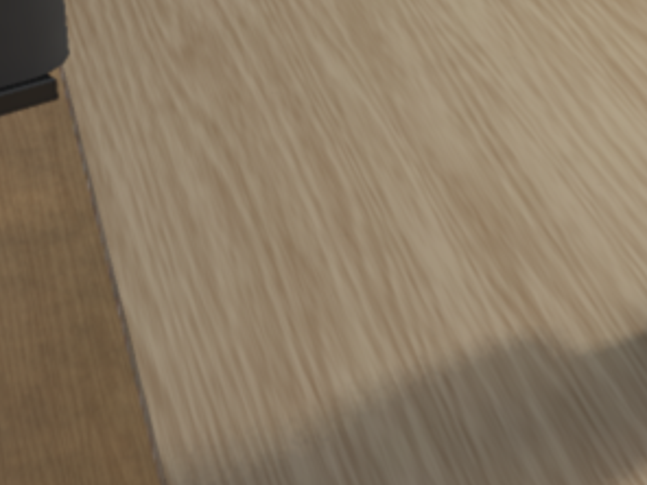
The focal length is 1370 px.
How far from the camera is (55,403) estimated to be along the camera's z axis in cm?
201.2

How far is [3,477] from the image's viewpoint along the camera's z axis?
1904mm

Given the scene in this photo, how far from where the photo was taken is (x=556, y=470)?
69.9 cm

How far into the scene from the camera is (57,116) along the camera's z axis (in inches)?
103.18
